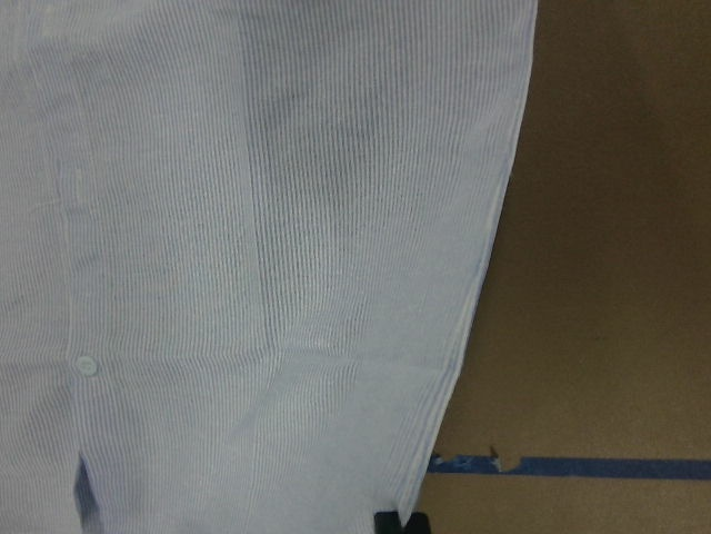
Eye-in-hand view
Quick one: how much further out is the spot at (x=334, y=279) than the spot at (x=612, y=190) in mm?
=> 36 millimeters
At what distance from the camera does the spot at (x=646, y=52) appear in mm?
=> 222 millimeters
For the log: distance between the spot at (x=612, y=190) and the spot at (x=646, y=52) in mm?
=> 60 millimeters
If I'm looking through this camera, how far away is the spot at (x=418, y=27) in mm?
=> 238 millimeters
